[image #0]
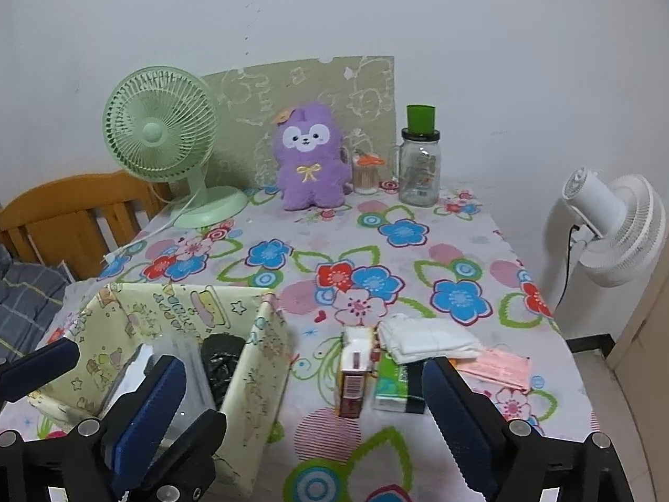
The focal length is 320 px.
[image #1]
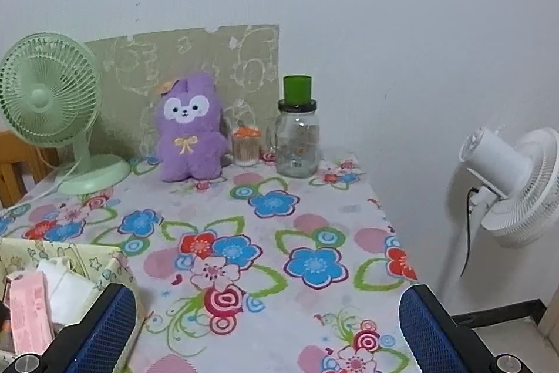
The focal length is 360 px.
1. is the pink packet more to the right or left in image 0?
Right
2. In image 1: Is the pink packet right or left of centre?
Left
